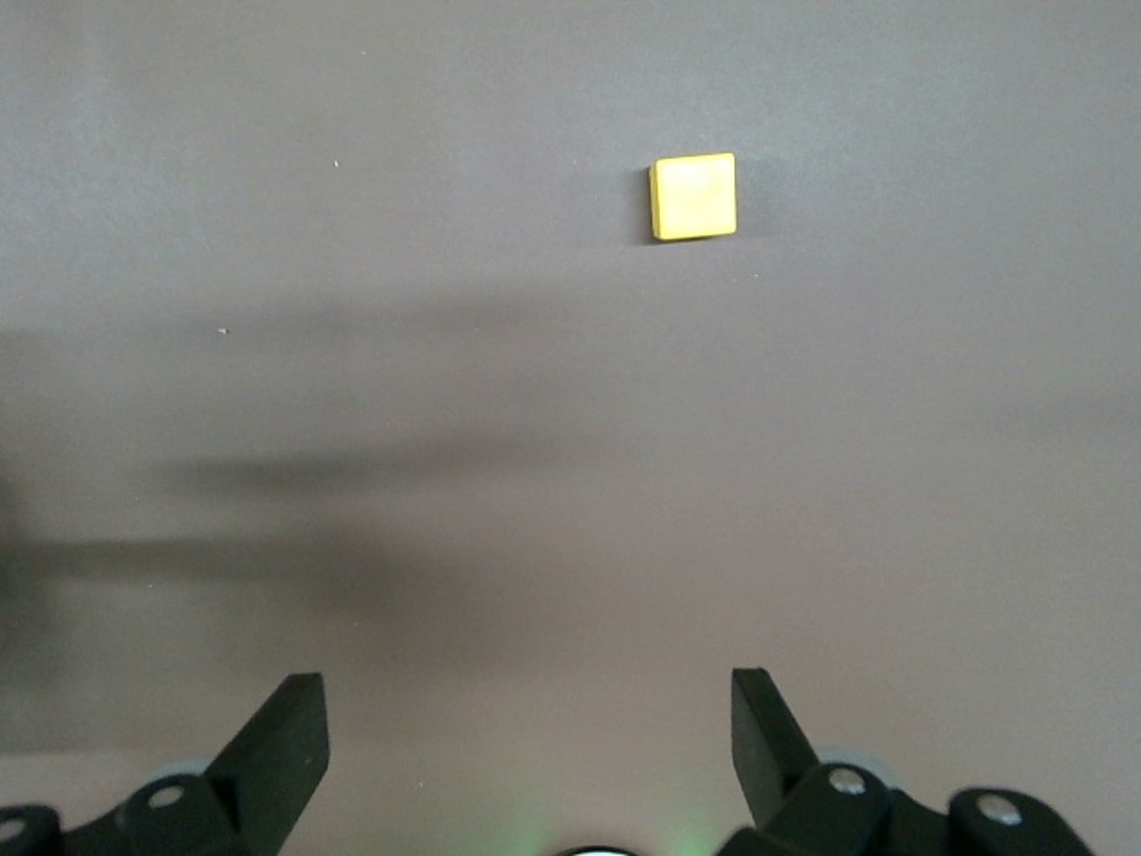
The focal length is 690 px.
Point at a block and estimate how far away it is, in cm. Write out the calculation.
Pixel: (692, 198)
Endpoints: (649, 200), (736, 194)
Size in the image = sqrt((736 - 649)**2 + (200 - 194)**2) = 87 px
Physical size ~ 5.7 cm
Distance from the camera = focal length * physical size / size in the image = 690 * 5.7 / 87 = 45.2 cm
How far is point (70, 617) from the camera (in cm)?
59.8
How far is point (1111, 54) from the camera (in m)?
0.46
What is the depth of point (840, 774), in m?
0.10
